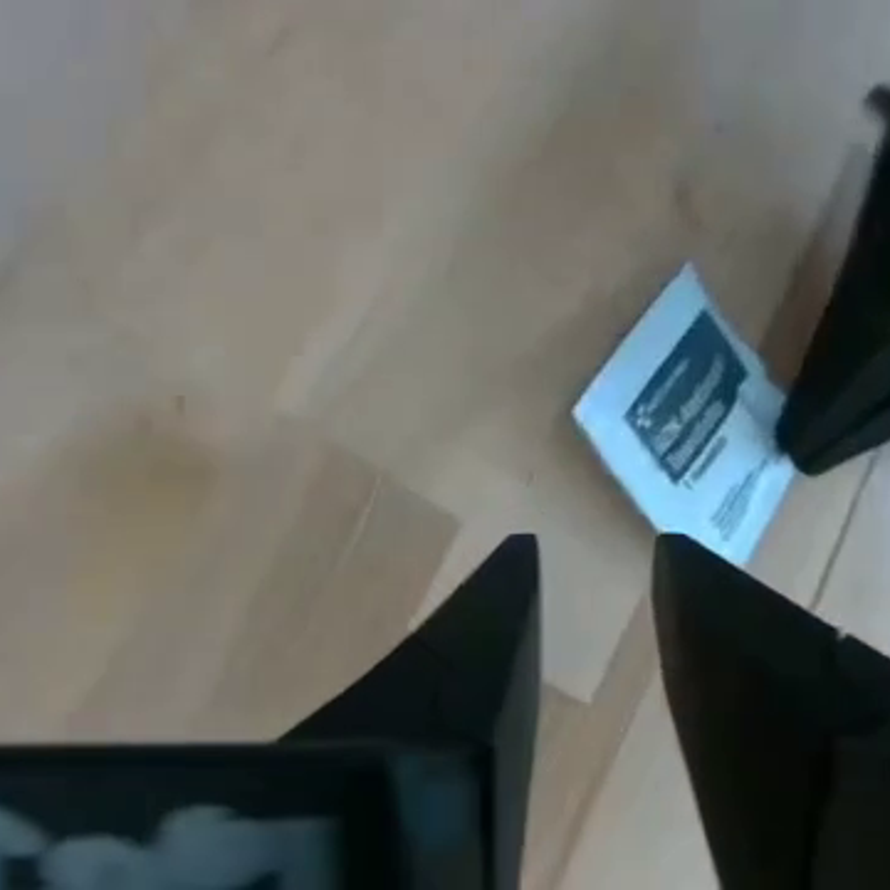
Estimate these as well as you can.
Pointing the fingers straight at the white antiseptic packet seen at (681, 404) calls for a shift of 0.8 in right and 0.0 in up.
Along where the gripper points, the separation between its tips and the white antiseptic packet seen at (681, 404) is 2.9 in.
